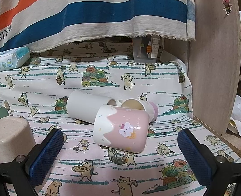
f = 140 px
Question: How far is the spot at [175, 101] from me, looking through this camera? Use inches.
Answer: That's 17.7 in.

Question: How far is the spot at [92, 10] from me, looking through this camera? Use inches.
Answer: That's 12.2 in.

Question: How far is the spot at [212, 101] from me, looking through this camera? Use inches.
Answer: That's 12.2 in.

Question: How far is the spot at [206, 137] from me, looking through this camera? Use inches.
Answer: That's 11.2 in.

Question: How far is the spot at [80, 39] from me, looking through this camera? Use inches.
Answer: That's 12.8 in.

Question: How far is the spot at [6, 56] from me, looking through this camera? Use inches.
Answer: That's 12.6 in.

